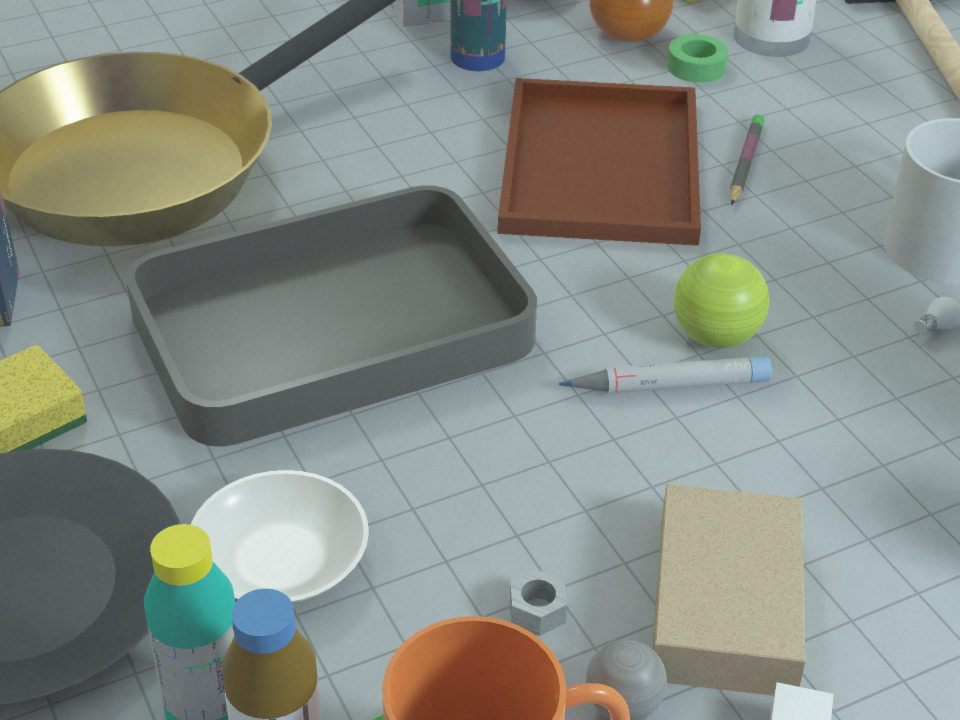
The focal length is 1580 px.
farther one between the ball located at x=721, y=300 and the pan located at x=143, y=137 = The pan
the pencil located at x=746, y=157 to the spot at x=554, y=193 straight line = 165 mm
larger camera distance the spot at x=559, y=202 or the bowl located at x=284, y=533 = The spot at x=559, y=202
